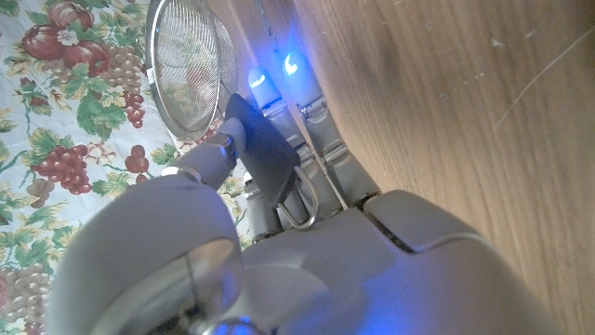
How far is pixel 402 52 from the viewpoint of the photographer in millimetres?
157

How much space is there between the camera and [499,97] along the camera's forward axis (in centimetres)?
12.3

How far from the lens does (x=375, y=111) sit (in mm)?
202

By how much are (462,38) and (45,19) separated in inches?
26.22

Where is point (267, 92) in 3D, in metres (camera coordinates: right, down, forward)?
(-0.016, -0.046, 0.130)

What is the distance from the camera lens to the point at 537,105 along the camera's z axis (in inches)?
4.41

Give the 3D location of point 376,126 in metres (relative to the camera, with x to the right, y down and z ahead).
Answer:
(0.084, -0.042, 0.208)

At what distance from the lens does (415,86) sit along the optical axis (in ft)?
0.526

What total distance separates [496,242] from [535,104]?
10.0 cm

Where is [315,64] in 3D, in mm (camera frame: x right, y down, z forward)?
(27, -116, 244)

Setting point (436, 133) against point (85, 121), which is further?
point (85, 121)

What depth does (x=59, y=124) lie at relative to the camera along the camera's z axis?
0.397 meters

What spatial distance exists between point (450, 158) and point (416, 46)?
0.268 ft

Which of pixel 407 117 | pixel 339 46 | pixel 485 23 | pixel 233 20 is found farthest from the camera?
pixel 233 20

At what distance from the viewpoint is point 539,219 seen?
0.435 feet

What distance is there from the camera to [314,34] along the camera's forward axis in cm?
22.4

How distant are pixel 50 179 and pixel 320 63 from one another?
0.520m

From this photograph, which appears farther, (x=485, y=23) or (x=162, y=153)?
(x=162, y=153)

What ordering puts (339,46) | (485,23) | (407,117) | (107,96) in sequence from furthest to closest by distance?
(107,96)
(339,46)
(407,117)
(485,23)

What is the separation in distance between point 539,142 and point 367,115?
0.392ft

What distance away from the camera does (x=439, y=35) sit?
134mm

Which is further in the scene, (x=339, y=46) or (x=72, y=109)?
(x=72, y=109)

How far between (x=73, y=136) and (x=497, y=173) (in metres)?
0.625
